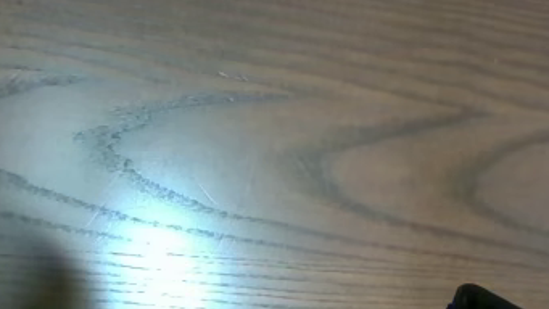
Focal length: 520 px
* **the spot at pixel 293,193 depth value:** 30 cm
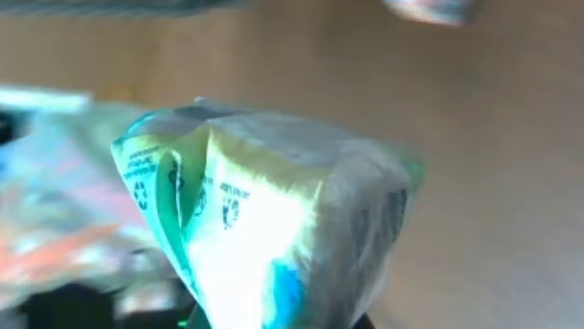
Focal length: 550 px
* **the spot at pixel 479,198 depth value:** 23 cm
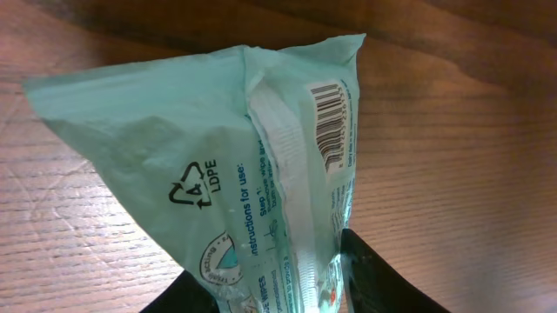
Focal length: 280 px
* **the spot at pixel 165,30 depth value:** 8 cm
